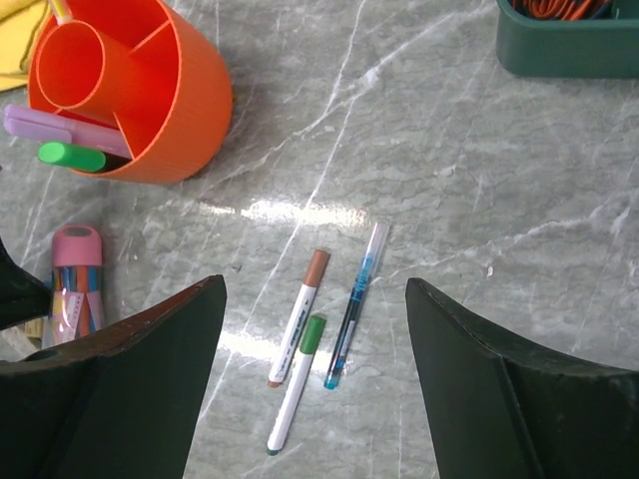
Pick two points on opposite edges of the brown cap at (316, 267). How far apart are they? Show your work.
Actual size ≈ 3.1 cm
Edge pixels: (310, 285), (323, 250)
Size in pixels = √((323 - 310)² + (285 - 250)²) = 37 px
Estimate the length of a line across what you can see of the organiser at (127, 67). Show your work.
Actual size ≈ 16.4 cm
Edge pixels: (28, 91), (231, 91)
Size in pixels = 231 - 28 = 203 px
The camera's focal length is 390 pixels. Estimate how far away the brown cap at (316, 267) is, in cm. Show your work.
Distance = focal length × actual size / size in pixels = 390 × 3.1 / 37 = 32.7 cm
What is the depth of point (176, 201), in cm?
38.2
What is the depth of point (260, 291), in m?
0.349
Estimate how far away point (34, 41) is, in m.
0.416
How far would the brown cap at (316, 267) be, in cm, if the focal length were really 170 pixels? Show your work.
Distance = focal length × actual size / size in pixels = 170 × 3.1 / 37 = 14.2 cm
